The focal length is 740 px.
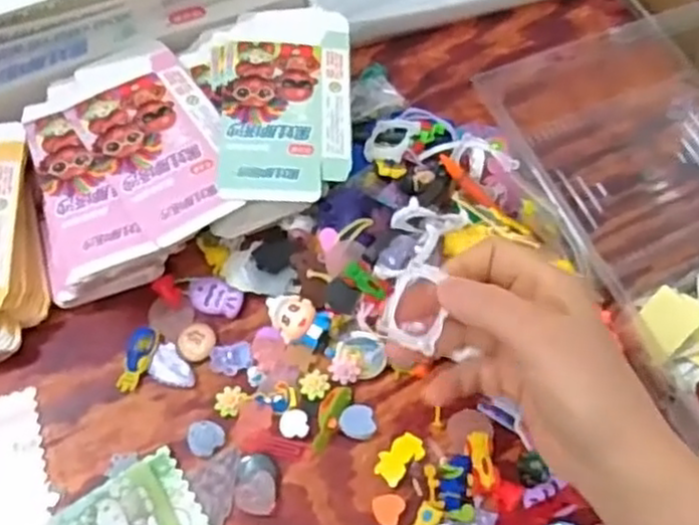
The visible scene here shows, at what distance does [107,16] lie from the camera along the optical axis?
0.496m

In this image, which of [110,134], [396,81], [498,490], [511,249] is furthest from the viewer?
[396,81]

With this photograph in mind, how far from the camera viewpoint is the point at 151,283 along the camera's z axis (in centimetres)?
47.7

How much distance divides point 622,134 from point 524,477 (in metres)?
0.260

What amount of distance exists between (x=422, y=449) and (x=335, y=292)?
0.106 m

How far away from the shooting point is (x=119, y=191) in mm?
453

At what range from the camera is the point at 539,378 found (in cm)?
32.0

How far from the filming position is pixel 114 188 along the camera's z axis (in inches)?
17.86

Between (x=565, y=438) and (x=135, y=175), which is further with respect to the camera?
(x=135, y=175)

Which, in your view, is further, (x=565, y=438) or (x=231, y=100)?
(x=231, y=100)

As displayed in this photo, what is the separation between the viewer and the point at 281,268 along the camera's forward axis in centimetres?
46.9

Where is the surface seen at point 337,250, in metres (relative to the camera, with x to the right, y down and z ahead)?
(-0.007, -0.008, 0.467)

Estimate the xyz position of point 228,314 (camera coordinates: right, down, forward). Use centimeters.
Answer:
(-7.7, 3.2, 47.2)

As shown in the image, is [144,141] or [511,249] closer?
[511,249]

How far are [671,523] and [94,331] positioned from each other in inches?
13.51

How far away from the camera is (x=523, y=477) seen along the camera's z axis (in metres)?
0.422

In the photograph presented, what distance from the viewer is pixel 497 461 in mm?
432

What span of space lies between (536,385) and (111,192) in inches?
10.99

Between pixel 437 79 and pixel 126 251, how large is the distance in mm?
273

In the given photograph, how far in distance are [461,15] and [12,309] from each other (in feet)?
1.290

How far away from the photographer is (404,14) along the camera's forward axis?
0.571 metres

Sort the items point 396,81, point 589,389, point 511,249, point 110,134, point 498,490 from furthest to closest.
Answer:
point 396,81
point 110,134
point 498,490
point 511,249
point 589,389

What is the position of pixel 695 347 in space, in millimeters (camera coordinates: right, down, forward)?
(199, 49, 426)
